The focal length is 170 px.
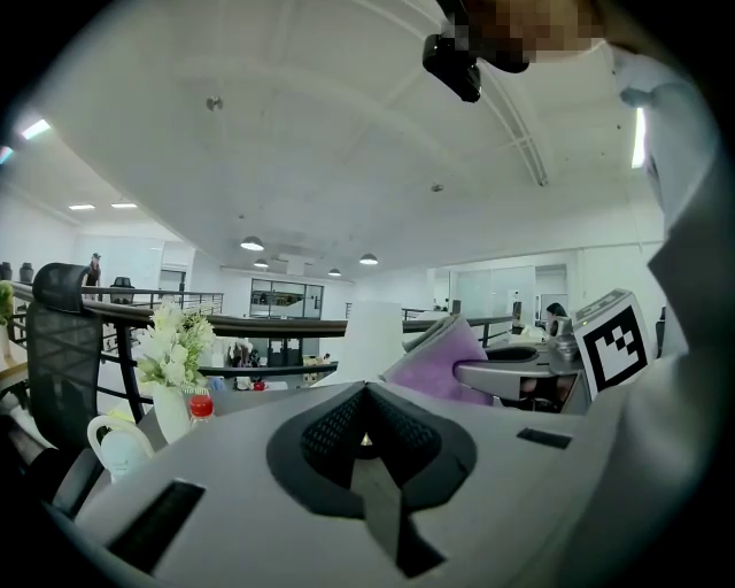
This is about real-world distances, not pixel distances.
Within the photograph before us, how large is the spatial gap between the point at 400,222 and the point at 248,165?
12.141ft

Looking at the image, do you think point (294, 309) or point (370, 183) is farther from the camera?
point (294, 309)

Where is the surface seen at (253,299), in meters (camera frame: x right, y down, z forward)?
(-4.932, 0.289, 6.666)

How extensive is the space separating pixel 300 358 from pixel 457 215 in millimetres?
7873

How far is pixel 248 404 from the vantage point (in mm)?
445

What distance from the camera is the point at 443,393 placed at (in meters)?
0.182

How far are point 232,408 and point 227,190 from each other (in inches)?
167.85

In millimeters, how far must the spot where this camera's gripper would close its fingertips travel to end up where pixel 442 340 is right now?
110

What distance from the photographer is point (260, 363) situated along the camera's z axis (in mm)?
6495

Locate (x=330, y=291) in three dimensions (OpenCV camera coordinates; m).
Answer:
(-1.777, -0.067, 8.146)

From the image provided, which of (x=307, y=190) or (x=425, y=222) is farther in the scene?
(x=425, y=222)

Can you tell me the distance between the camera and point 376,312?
0.356 metres

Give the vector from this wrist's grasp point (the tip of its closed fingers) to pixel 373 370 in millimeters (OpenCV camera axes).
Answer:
(5, 103, 217)

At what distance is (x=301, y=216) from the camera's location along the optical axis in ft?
13.677

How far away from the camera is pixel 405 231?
4840 mm

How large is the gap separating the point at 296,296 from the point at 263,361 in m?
3.303

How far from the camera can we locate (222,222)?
12.163ft

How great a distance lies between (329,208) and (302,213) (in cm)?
73.3

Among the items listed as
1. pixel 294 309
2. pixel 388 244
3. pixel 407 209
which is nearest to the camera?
pixel 407 209

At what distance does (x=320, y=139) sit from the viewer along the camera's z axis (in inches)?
84.23

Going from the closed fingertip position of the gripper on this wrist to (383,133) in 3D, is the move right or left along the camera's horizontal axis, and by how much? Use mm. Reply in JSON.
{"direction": "right", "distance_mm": 228}

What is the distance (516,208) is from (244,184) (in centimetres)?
534.7

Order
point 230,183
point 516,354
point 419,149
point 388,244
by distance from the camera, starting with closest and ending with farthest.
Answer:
point 516,354
point 419,149
point 230,183
point 388,244

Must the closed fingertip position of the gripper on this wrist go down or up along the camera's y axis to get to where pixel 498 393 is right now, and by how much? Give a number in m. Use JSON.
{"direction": "down", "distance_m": 0.048}

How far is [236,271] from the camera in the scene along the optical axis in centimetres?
608.1

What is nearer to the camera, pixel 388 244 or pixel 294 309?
pixel 388 244

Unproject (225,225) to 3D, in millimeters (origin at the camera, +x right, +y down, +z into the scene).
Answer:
(-4032, -1911, 3911)
